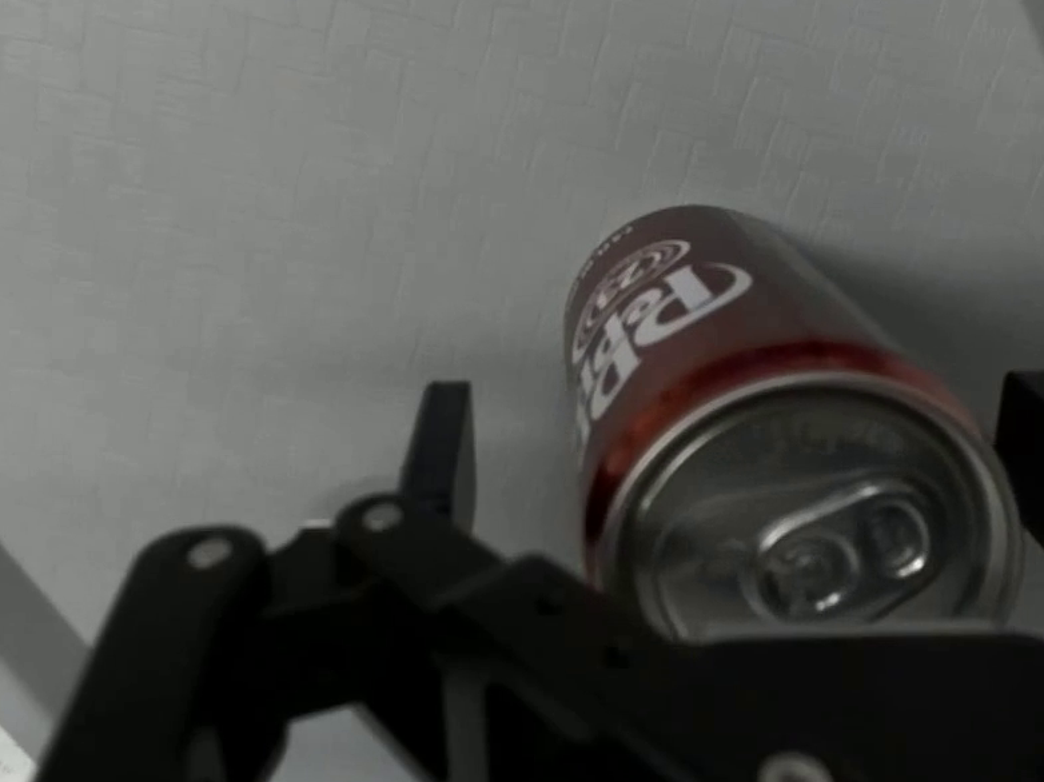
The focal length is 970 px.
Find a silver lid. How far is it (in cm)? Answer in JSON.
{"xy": [819, 518], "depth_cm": 12.7}
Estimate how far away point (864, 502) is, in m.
0.126
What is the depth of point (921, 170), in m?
0.215
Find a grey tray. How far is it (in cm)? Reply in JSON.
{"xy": [190, 118], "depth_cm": 21.0}
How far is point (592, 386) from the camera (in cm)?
15.4
